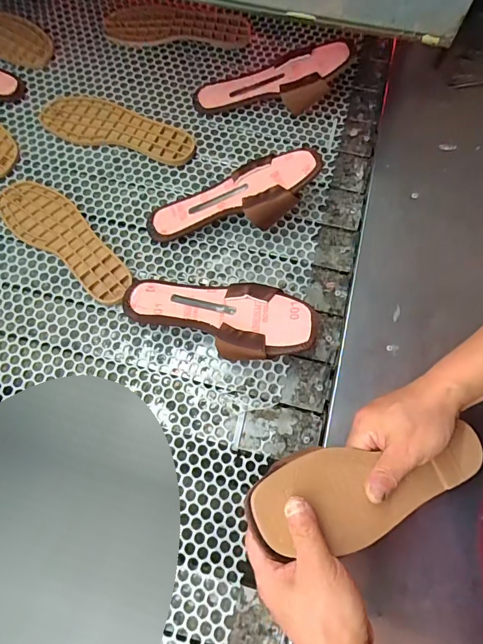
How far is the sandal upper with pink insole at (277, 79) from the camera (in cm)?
61.6
